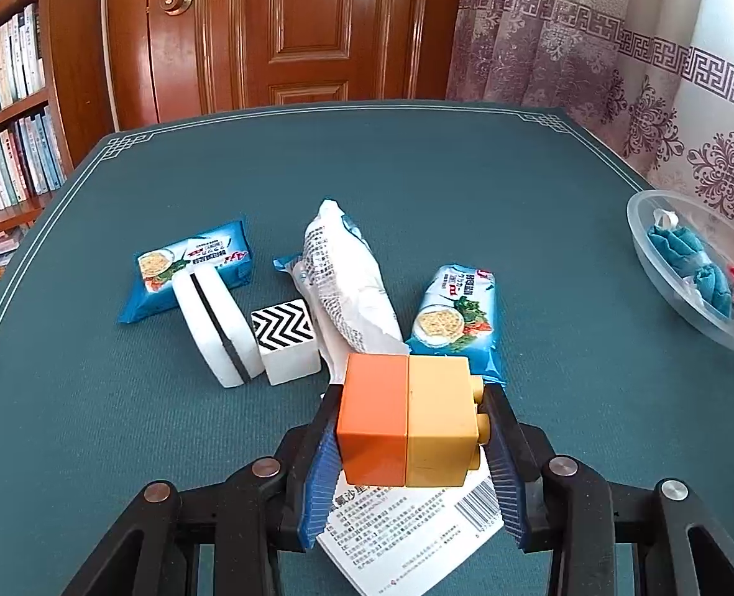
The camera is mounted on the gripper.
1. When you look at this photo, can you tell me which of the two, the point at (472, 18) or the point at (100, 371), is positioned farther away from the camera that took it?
The point at (472, 18).
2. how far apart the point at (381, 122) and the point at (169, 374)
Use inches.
15 inches.
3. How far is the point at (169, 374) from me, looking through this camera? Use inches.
8 inches.
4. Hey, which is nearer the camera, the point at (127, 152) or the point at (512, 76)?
The point at (127, 152).
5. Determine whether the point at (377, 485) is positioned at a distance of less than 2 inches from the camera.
No.
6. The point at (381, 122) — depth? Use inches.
18 inches.
